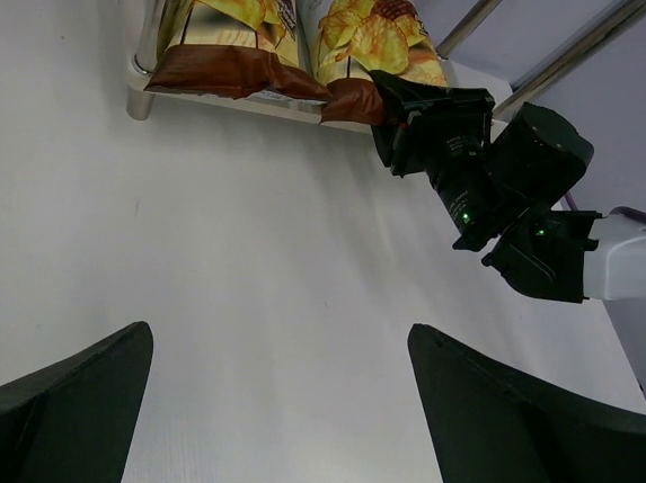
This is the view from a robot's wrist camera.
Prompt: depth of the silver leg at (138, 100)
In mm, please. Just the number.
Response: 447

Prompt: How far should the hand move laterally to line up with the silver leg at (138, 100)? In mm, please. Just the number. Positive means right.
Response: -155

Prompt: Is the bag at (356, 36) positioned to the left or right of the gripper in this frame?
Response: right

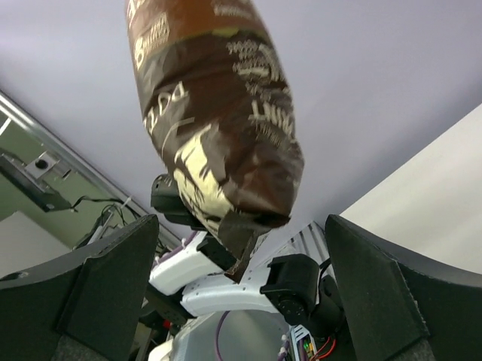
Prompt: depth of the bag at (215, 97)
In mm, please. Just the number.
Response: 158

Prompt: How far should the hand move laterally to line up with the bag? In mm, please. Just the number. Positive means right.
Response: -14

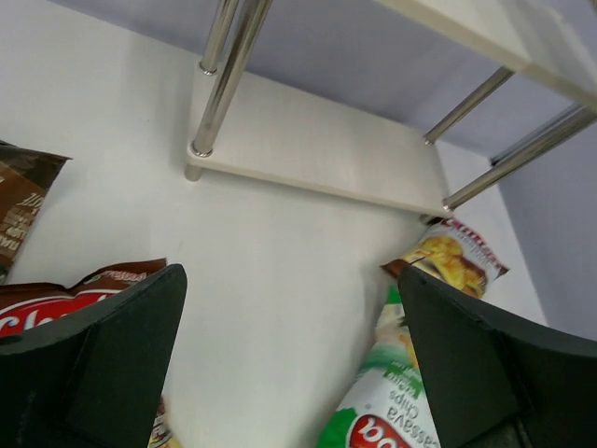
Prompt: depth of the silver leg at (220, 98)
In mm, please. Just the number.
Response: 407

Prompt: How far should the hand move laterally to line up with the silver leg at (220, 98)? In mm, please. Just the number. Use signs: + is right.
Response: -89

